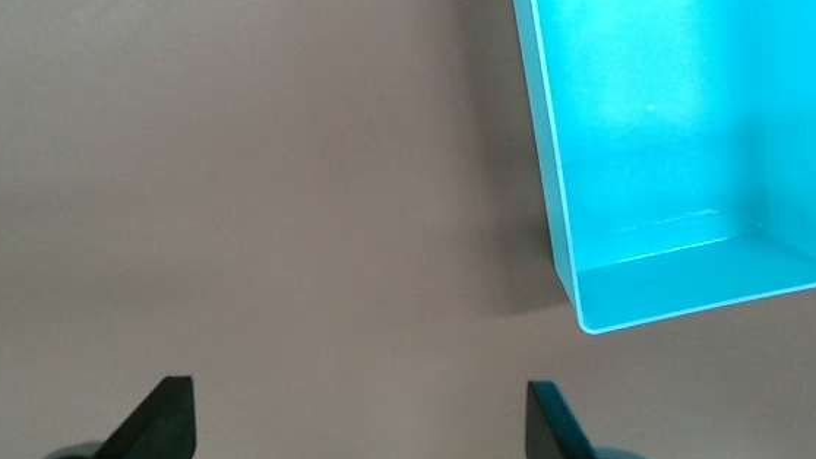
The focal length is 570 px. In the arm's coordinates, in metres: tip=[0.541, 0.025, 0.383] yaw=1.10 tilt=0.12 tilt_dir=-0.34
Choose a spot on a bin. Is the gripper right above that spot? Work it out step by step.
Bin: at (546, 124)
Spot straight below the gripper: (380, 153)
Offset right in the image ≈ 0.137 m
Offset up in the image ≈ 0.035 m
Image right, in the arm's axes = (cos(yaw), sin(yaw)) = (cos(1.10), sin(1.10)) = (0.454, 0.891)
Image up, in the arm's axes = (-sin(yaw), cos(yaw)) = (-0.891, 0.454)
Move = offset right × image right + offset up × image up = 0.137 × (0.454, 0.891) + 0.035 × (-0.891, 0.454) = (0.031, 0.138) m
New position = tip + move = (0.541, 0.025) + (0.031, 0.138) = (0.572, 0.163) m
Length of the move = √(0.031² + 0.138²) = 0.141 m
Lined up (within 0.02 m)? 0.141 ≥ 0.02, so no
